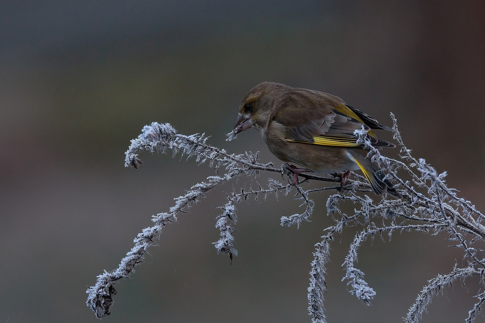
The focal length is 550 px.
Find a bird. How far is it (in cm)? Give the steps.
Location: (313, 132)
Opposite edges: (243, 99), (398, 193)
Apparent size = √((398 - 243)² + (193 - 99)²) = 181 px
Real size ≈ 12.8 cm
Depth = focal length · real size / apparent size = 550 · 12.8 / 181 = 38.9 cm
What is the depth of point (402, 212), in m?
0.267
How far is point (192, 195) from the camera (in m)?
0.265
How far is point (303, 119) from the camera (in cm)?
39.1
